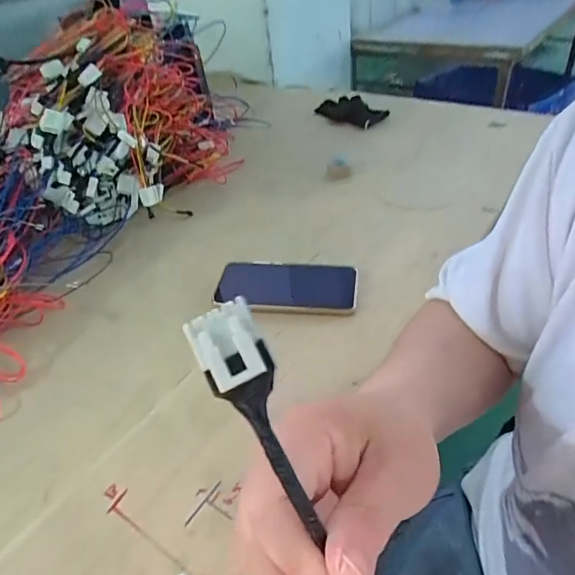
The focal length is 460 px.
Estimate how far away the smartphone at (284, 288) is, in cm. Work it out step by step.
Opposite edges: (217, 284), (356, 290)
True size parallel to the image plane ≈ 16.0 cm
Size in pixels = √((356 − 217)² + (290 − 284)²) = 139 px
Distance = focal length × true size ÷ size in pixels = 460 × 16.0 ÷ 139 = 52.9 cm
